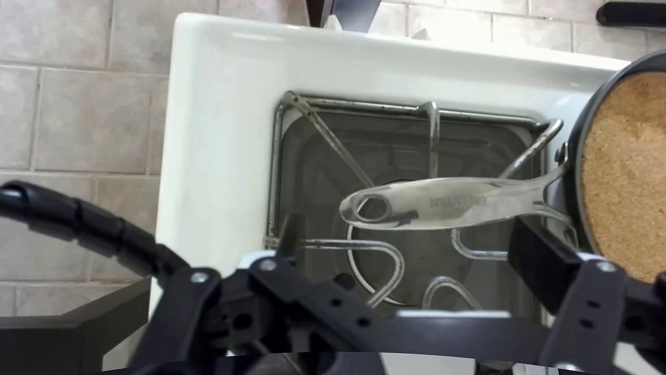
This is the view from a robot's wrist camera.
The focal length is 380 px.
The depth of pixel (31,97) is 104.7 cm.
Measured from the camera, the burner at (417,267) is 29.4 cm away.
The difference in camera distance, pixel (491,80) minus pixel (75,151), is -73.5 cm.
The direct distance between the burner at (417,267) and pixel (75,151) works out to 109.5 cm.
